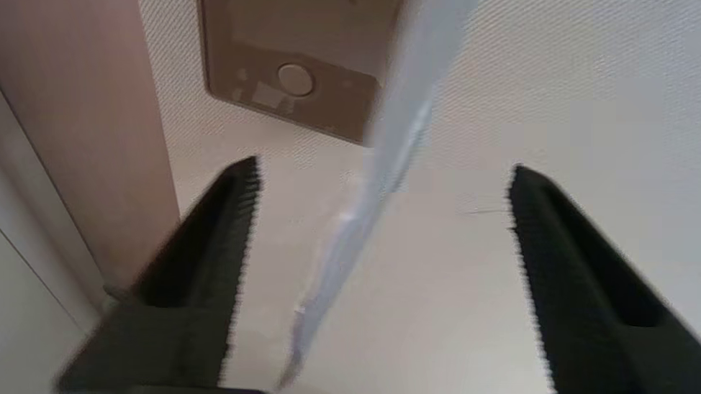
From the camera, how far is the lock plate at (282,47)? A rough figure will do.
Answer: 16 centimetres
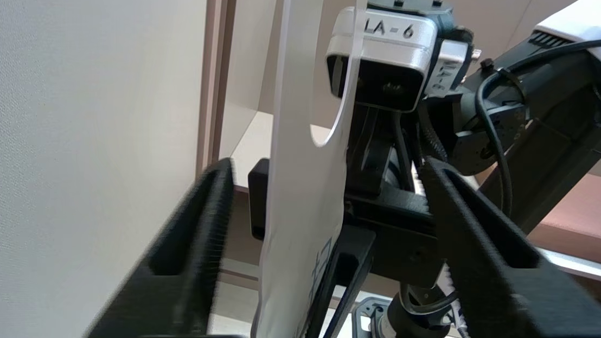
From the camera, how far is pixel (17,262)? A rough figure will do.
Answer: 28 centimetres
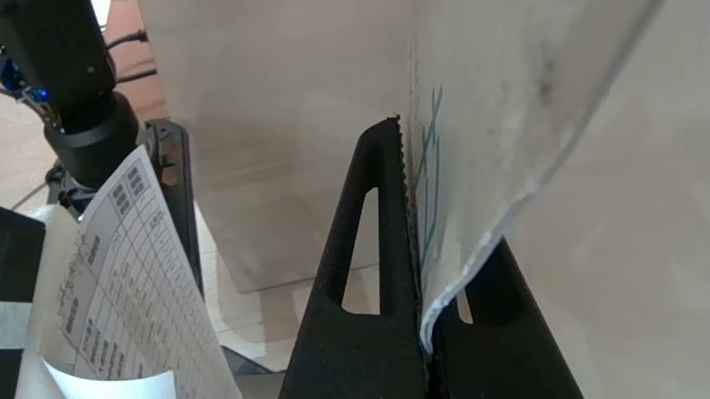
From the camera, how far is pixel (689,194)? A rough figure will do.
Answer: 31 centimetres
